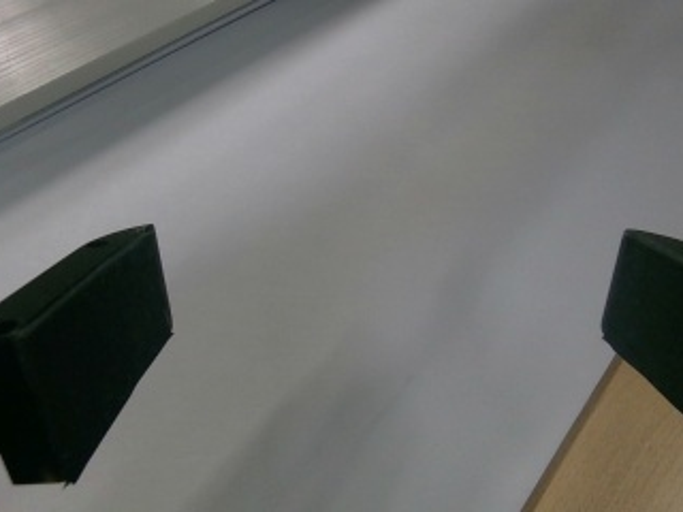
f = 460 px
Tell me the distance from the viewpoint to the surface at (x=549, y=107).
21.9 cm
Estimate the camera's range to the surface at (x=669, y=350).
7.1 cm
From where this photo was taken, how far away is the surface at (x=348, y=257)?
17.2 cm
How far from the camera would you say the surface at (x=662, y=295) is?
7.2 cm
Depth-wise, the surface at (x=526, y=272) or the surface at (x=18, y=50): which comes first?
the surface at (x=526, y=272)
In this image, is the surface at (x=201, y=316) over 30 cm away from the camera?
no
